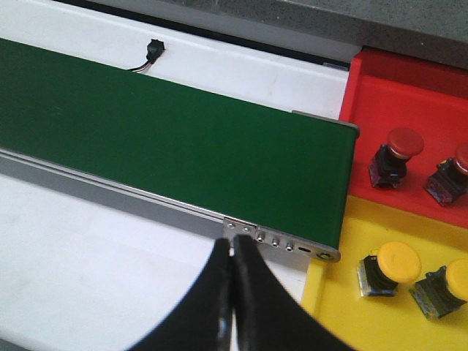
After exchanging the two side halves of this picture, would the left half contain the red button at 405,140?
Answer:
Yes.
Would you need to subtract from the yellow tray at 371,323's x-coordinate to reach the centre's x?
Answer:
Yes.
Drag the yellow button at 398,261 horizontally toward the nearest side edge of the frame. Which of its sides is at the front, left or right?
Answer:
Right.
